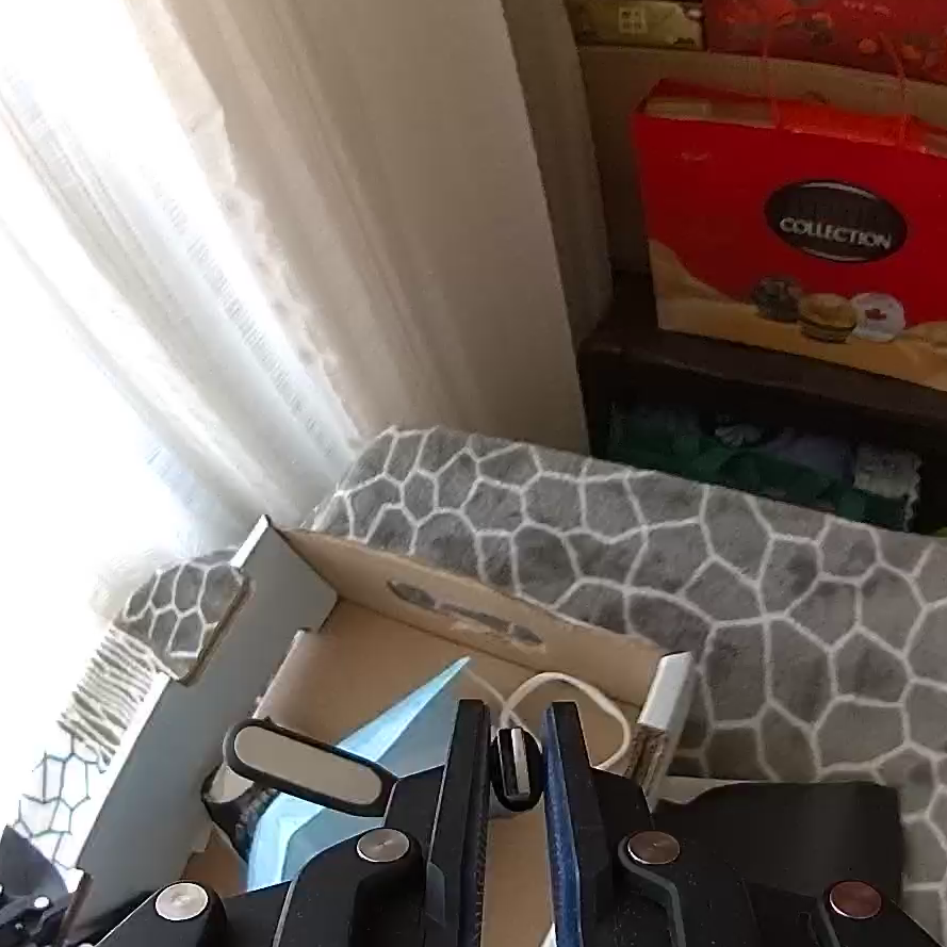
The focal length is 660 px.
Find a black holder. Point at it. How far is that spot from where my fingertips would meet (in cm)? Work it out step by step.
Where the fingertips would meet: pixel (517, 731), depth: about 12.9 cm
Black holder: pixel (519, 766), depth: about 12.1 cm
Forward = object depth - fingertip depth = 12.1 - 12.9 = -0.8 cm
Right of the fingertips: about 0.0 cm
Down from the fingertips: about 0.5 cm
Distance = sqrt(forward^2 + right^2 + down^2) = sqrt((-0.8)^2 + 0.0^2 + 0.5^2) = 0.9 cm
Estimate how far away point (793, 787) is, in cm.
21.4
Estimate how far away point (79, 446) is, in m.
0.349
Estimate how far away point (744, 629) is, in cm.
25.7
